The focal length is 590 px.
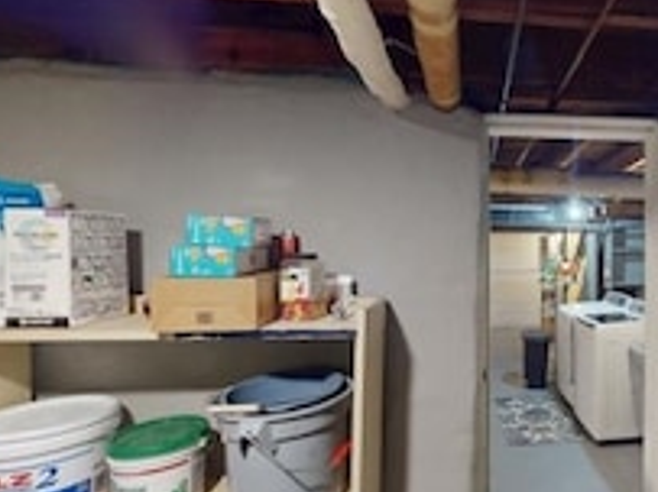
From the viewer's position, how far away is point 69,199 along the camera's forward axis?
1867 mm

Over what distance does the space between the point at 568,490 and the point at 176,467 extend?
231 cm

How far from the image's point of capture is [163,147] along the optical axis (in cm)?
184

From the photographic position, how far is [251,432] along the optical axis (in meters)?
1.36

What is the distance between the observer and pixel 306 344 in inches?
69.3

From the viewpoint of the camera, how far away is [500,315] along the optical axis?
7861mm

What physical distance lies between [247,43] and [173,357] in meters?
0.88

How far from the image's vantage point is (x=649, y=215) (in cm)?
175

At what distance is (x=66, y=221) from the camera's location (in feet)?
4.90

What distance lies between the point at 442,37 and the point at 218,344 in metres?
1.09

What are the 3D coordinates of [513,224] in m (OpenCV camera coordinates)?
(2.00, -0.21, 5.81)

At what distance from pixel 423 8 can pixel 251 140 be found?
35.5 inches

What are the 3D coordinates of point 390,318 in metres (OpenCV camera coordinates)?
(0.22, 0.21, 1.73)

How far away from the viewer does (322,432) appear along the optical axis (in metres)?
1.38

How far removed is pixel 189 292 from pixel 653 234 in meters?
1.39

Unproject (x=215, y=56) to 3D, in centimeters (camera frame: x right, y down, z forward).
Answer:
(-23, -51, 182)

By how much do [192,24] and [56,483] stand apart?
115 centimetres

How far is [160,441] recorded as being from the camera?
152 centimetres
